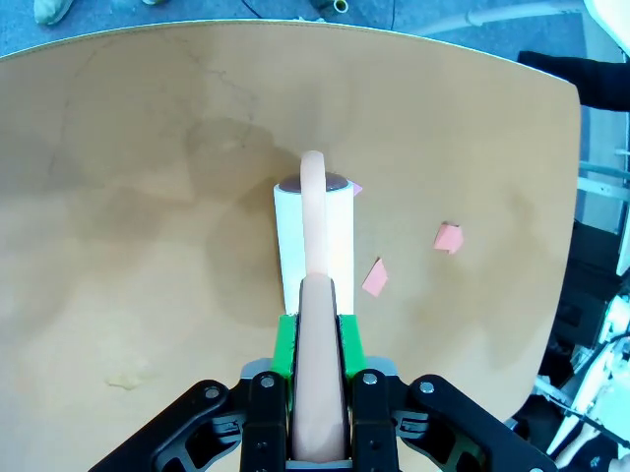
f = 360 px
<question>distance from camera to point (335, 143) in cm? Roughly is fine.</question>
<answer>24</answer>
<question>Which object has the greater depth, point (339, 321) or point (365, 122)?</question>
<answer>point (365, 122)</answer>
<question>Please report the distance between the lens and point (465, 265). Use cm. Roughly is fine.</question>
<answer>34</answer>
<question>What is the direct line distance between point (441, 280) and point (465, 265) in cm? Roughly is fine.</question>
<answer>4</answer>
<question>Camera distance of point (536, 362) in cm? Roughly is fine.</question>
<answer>55</answer>
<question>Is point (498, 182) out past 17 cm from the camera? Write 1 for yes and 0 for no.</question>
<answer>1</answer>
